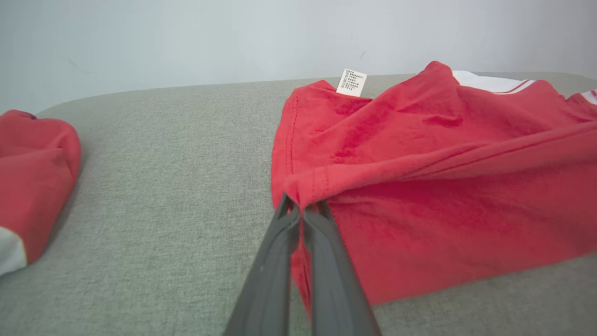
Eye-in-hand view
What's the minimum gripper opening that fits around the small label at (353, 78) (centimeters)? Answer: 2.6
Between the red garment at (427, 140) and the small label at (353, 78), how far is it (centimeters)? Answer: 10.3
Which of the small label at (353, 78) and the red garment at (427, 140) is at the front, depth-wise? Answer: red garment
